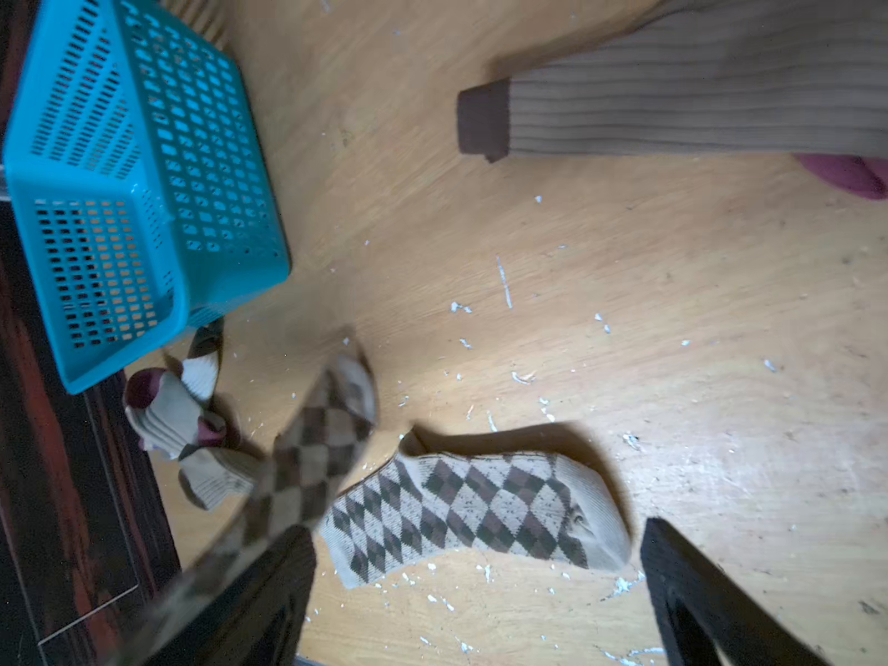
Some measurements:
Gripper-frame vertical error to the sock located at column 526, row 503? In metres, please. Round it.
0.12 metres down.
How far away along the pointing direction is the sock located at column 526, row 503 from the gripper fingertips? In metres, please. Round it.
0.11 metres.
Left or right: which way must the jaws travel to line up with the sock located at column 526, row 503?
Right.
